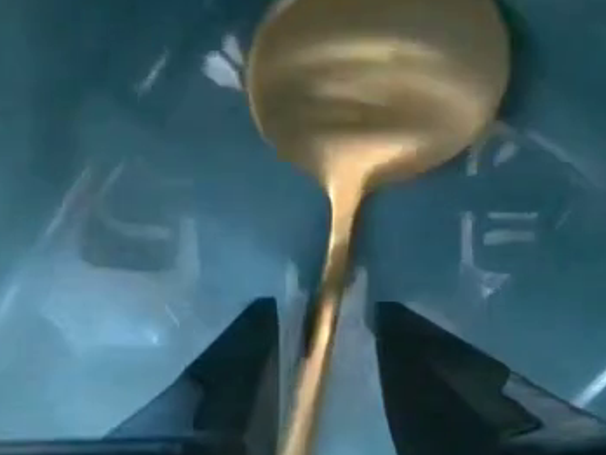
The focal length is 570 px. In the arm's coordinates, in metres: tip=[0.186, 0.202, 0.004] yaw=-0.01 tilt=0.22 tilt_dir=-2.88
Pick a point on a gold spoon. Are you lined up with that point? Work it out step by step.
Gold spoon: at (378, 53)
Where the gripper would land: (344, 313)
Gap right in the picture ~ 0.003 m
Gap up in the picture ~ 0.049 m
Picture right, in the arm's axes = (cos(yaw), sin(yaw)) = (cos(-0.01), sin(-0.01)) = (1.000, -0.010)
Picture up, in the arm's axes = (-sin(yaw), cos(yaw)) = (0.010, 1.000)
Move = gap right * picture right + gap up * picture up = 0.003 * (1.000, -0.010) + 0.049 * (0.010, 1.000) = (0.003, 0.049) m
Goal = tip + move = (0.186, 0.202) + (0.003, 0.049) = (0.189, 0.251) m
Distance to move = sqrt(0.003**2 + 0.049**2) = 0.049 m
Lined up (within 0.02 m)? 0.049 >= 0.02, so no
